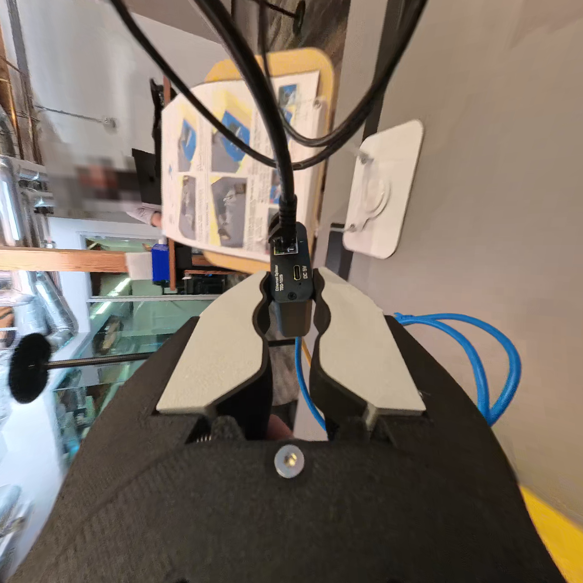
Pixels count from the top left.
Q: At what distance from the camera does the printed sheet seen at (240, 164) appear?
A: 42.8cm
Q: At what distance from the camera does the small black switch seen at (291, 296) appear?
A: 11.7cm
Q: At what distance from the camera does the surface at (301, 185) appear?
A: 38.6cm
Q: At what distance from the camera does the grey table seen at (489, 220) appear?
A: 30.4cm
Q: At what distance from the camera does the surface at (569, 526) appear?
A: 23.2cm
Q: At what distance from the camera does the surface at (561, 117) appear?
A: 24.3cm
